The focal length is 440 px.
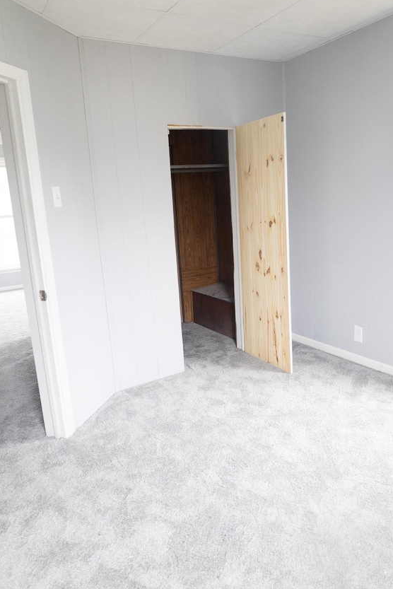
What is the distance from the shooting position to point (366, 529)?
71.3 inches

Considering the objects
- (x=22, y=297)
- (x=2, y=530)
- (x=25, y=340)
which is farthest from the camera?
(x=22, y=297)

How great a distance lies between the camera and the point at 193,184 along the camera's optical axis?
4715 millimetres

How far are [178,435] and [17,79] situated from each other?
7.04 feet

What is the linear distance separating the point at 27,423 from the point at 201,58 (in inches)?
113

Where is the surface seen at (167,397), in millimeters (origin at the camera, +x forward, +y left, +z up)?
(3122, 204, -731)

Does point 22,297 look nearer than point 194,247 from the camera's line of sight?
No

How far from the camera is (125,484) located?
2209 mm

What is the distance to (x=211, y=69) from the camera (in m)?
3.29

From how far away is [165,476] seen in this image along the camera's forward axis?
2247 millimetres

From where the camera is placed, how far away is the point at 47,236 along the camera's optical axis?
249cm

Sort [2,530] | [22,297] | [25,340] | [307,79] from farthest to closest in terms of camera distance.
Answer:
[22,297] > [25,340] > [307,79] > [2,530]

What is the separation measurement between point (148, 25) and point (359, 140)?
1.62 metres

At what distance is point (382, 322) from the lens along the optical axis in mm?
3182

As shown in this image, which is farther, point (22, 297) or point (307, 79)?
point (22, 297)

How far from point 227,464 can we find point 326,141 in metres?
2.49

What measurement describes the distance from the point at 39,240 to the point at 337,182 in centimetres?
223

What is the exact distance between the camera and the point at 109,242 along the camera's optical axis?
10.0 ft

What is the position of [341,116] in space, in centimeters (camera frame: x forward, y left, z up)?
(321, -107, 132)

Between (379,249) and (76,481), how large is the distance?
2.46 m

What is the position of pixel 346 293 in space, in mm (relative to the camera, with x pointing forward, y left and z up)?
(3420, -1184, 6)

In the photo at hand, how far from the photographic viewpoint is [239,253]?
371 centimetres

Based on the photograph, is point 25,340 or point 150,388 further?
point 25,340
